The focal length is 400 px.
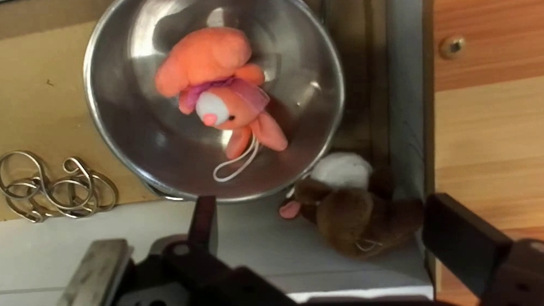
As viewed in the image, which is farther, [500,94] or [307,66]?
[307,66]

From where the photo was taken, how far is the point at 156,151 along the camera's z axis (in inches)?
8.90

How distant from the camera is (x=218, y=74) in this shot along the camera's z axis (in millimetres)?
201

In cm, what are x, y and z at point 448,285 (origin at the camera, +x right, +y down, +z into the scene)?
(7.6, 5.7, 17.3)

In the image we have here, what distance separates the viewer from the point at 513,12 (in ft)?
0.423

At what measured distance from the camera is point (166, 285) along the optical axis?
0.101m

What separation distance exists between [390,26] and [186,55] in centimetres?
10.1

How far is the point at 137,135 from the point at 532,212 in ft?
0.622

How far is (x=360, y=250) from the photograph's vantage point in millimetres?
176

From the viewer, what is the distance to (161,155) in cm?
22.6

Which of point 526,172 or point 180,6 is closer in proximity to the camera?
point 526,172

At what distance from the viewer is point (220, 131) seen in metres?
0.241

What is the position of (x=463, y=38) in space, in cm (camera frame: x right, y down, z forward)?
(6.2, -3.7, 13.3)

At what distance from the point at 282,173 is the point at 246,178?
0.023m

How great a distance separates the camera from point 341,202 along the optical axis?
17.7 cm

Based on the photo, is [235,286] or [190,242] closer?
[235,286]

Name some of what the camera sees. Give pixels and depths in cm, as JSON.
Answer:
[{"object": "round steel bowl", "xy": [127, 128], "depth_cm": 21.8}, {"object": "sink wall", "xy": [404, 79], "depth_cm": 18.2}, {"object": "sink floor", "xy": [7, 101], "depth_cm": 25.6}]

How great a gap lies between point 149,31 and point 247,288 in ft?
0.531
